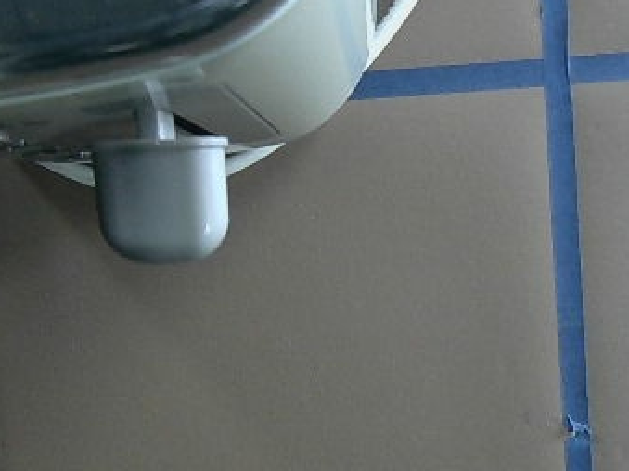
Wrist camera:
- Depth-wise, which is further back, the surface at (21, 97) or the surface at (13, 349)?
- The surface at (13, 349) is deeper.
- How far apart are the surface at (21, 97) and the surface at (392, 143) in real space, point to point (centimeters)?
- About 18.5 centimeters, straight-line.
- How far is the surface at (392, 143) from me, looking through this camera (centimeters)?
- About 31.9 centimeters from the camera.
